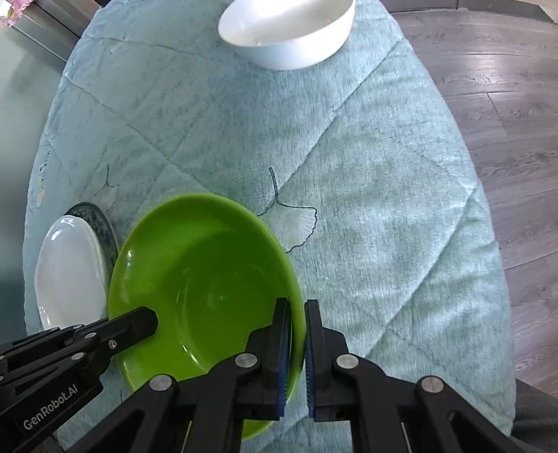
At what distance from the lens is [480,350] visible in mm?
115

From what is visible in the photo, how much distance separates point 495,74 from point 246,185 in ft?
2.99

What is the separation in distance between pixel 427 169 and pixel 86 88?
0.48 meters

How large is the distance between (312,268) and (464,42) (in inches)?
38.84

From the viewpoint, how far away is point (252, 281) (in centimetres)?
14.9

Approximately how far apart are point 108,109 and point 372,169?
319 millimetres

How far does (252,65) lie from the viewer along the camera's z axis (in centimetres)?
20.7

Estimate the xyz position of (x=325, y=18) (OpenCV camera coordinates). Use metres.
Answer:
(0.039, -0.189, 0.194)

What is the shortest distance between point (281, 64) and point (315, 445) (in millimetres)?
263

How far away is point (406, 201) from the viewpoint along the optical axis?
0.482ft

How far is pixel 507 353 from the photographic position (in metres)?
0.11

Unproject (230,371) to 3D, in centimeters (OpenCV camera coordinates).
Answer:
(-1.4, 4.0, 6.8)

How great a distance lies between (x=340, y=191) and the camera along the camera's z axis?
162mm

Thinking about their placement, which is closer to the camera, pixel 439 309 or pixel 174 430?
pixel 174 430

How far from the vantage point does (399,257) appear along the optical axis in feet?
0.47

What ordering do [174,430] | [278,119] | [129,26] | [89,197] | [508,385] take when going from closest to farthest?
1. [174,430]
2. [508,385]
3. [278,119]
4. [89,197]
5. [129,26]

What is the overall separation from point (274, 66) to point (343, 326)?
7.21 inches

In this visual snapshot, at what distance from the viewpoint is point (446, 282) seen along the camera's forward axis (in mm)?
131

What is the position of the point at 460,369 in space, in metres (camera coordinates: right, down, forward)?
(0.104, 0.083, 0.117)

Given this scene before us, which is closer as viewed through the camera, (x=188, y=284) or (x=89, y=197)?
(x=188, y=284)

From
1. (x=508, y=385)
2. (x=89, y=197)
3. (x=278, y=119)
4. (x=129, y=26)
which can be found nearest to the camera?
(x=508, y=385)

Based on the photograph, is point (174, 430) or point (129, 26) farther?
point (129, 26)

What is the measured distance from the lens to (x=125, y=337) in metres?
0.12
